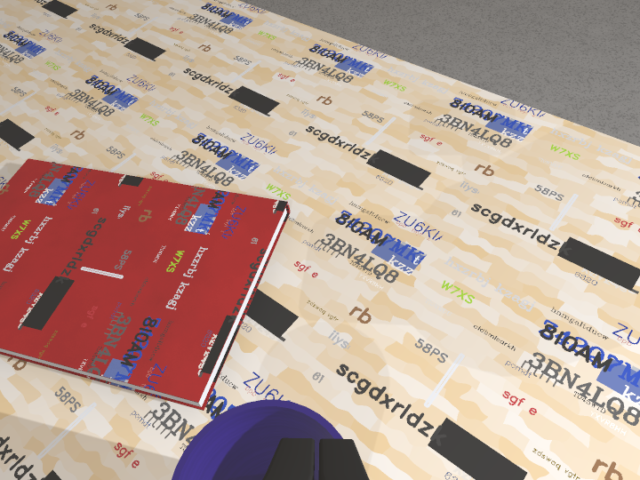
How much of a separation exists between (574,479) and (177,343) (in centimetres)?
25.2

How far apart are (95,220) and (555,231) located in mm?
356

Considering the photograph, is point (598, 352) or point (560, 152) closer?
point (598, 352)

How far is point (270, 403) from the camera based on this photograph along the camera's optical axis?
242 mm

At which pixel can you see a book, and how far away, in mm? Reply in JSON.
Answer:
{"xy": [129, 276], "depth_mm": 410}

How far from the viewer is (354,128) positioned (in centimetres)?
50.8

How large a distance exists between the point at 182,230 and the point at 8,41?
41.9 cm

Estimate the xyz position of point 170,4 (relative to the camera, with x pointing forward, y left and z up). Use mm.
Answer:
(683, 183, 288)

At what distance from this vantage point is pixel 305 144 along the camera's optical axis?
501 millimetres

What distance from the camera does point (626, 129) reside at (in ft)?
5.528

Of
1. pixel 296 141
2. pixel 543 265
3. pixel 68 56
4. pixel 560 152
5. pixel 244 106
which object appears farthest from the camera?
pixel 68 56

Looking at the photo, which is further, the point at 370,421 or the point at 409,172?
the point at 409,172

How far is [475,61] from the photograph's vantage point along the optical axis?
196.3 centimetres

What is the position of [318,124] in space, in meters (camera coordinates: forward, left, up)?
(0.516, 0.001, 0.106)

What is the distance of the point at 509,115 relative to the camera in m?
0.500

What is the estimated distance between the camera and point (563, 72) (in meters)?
1.881

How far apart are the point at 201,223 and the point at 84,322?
0.110m

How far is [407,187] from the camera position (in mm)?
457
